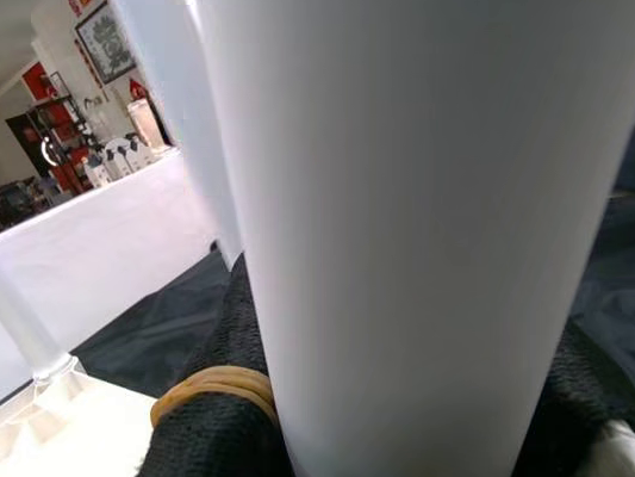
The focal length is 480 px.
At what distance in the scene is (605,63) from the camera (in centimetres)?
4.2

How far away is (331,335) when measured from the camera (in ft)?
0.183

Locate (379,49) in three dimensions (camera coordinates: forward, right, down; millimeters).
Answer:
(39, 5, -14)

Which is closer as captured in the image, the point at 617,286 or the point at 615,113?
the point at 615,113

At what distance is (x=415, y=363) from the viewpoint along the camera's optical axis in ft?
0.182

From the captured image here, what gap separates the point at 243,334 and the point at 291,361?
13 millimetres

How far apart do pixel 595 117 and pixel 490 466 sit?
0.134 feet

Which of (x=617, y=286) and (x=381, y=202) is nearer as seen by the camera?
(x=381, y=202)

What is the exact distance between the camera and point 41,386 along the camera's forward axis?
0.536 meters

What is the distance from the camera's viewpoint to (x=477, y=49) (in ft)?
0.126

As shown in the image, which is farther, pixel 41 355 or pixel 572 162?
pixel 41 355

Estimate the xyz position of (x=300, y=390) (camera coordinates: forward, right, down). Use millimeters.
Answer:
(59, -2, 18)

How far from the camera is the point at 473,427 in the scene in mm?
59

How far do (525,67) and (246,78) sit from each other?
0.079ft

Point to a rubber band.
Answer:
(211,385)

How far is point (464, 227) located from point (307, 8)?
2.3cm

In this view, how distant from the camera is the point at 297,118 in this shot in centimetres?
4.5

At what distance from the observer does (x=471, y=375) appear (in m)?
0.057
